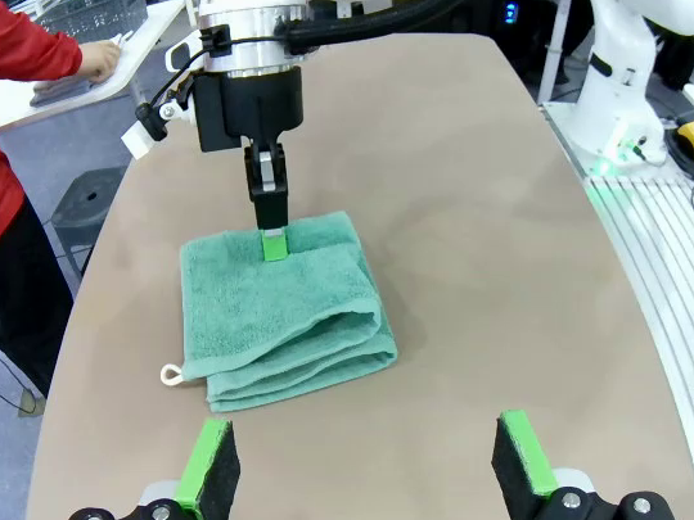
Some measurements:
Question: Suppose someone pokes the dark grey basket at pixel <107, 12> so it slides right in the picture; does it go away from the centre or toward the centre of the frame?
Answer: toward the centre

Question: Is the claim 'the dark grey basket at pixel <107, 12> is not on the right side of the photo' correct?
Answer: yes

